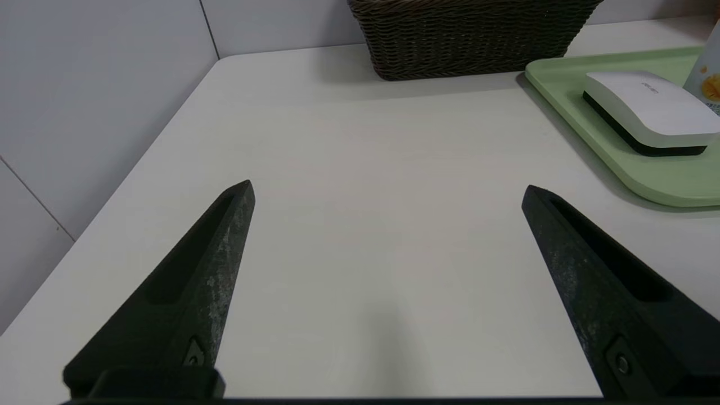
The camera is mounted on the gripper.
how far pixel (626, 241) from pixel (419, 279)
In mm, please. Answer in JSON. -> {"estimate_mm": 140}
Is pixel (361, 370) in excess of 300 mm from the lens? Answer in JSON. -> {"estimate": false}
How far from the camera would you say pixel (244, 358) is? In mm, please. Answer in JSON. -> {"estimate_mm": 196}
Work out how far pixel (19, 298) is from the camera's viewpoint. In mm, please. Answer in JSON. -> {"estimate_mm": 249}
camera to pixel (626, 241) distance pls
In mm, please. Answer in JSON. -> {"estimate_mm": 236}
